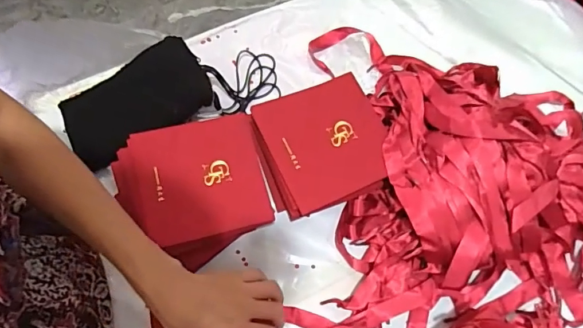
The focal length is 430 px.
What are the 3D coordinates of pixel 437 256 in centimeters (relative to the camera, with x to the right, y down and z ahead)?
(16.7, 10.6, 50.3)

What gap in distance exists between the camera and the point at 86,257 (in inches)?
17.97

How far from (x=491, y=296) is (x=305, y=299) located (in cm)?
22.4

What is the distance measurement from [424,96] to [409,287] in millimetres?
228

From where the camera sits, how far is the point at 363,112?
52.8 cm

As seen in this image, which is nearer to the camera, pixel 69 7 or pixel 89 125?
pixel 89 125

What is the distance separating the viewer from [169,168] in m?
0.48

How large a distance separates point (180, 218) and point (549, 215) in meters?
0.42

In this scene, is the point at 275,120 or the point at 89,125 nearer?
the point at 275,120

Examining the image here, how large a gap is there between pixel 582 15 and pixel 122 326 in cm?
69.9

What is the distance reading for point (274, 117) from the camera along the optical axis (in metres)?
0.52

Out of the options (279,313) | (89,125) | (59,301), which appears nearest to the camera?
(59,301)

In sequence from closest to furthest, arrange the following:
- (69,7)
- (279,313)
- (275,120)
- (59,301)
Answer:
(59,301) → (279,313) → (275,120) → (69,7)

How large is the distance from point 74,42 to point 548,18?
5.529 feet

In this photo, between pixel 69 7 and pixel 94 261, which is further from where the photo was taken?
pixel 69 7

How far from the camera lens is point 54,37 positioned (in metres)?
1.69

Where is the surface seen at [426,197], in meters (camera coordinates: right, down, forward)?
(0.151, 0.038, 0.488)

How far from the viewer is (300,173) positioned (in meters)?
0.49

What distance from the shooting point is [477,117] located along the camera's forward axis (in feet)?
1.60

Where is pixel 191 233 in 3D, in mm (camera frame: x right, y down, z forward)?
(-109, 75, 457)

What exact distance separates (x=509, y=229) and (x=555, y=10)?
317mm

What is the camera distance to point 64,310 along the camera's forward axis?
40.1 cm

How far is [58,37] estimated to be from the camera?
5.566 feet
